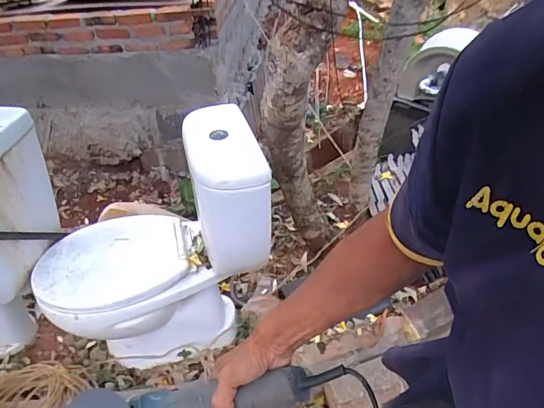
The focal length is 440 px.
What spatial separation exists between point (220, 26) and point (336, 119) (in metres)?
1.111

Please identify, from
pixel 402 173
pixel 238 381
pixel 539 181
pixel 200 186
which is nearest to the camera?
pixel 539 181

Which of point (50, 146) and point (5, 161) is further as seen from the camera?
point (50, 146)

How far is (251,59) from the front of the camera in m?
2.622

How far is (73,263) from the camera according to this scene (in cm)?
119.0

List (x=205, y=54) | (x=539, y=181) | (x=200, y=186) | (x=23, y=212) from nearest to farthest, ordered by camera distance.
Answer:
(x=539, y=181) < (x=200, y=186) < (x=23, y=212) < (x=205, y=54)

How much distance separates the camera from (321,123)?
279.8 cm

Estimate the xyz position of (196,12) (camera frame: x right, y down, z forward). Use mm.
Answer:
(-302, -765, 1781)

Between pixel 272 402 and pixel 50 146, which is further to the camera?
pixel 50 146

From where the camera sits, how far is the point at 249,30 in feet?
8.725

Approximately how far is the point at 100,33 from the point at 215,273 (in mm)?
1176

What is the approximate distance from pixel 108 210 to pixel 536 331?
52.03 inches

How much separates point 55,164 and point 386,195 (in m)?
1.602

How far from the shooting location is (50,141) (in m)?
2.125

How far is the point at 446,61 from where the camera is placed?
177.8 centimetres

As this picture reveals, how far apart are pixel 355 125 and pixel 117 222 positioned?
1953 millimetres

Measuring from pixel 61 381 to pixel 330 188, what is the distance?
1.278 metres

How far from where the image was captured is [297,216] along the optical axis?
1.507 m

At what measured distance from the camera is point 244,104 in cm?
243.4

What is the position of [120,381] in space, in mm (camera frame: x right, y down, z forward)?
(-459, 535, 1347)

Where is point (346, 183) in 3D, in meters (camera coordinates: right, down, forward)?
(0.341, -0.095, 2.025)

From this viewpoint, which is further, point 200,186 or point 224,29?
point 224,29

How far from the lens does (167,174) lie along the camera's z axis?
2.317m
